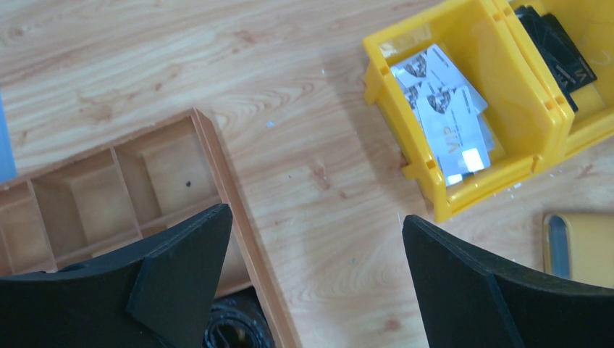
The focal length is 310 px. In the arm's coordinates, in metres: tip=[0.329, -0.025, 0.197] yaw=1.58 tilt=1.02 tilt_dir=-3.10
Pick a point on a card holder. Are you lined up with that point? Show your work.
Card holder: pixel (580, 247)
Where the gripper would land, going straight down: (319, 220)
Offset right in the picture ~ 0.246 m
Offset up in the picture ~ -0.020 m
Picture right, in the arm's axes = (cos(yaw), sin(yaw)) = (cos(1.58), sin(1.58)) = (-0.009, 1.000)
Picture up, in the arm's axes = (-sin(yaw), cos(yaw)) = (-1.000, -0.009)
Move = offset right * picture right + offset up * picture up = 0.246 * (-0.009, 1.000) + (-0.020) * (-1.000, -0.009) = (0.018, 0.246) m
Goal = tip + move = (0.329, -0.025) + (0.018, 0.246) = (0.347, 0.221) m
Distance to move = sqrt(0.018**2 + 0.246**2) = 0.247 m
Lined up (within 0.02 m)? 0.247 >= 0.02, so no
